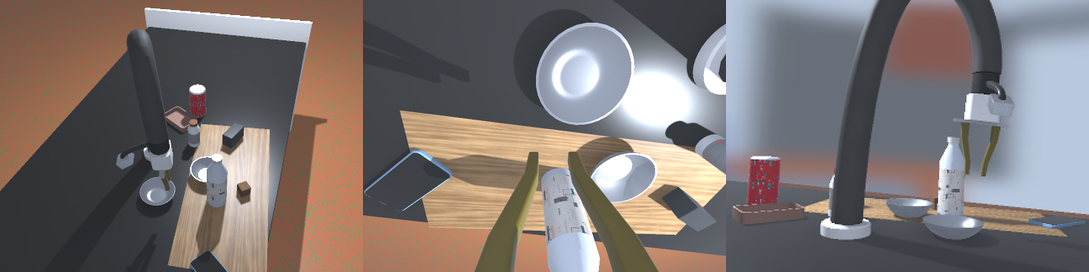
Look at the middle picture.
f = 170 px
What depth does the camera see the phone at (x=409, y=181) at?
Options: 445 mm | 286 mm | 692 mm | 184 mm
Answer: 286 mm
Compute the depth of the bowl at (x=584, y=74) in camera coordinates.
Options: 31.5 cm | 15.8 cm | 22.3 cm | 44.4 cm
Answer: 22.3 cm
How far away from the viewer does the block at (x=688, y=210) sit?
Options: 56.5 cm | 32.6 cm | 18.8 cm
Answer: 32.6 cm
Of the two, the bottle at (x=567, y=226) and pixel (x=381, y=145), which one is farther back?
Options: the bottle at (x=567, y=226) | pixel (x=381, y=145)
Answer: pixel (x=381, y=145)
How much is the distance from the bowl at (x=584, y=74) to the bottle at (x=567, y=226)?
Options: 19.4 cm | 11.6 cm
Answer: 19.4 cm
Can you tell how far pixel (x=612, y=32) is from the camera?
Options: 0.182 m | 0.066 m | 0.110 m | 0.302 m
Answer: 0.182 m
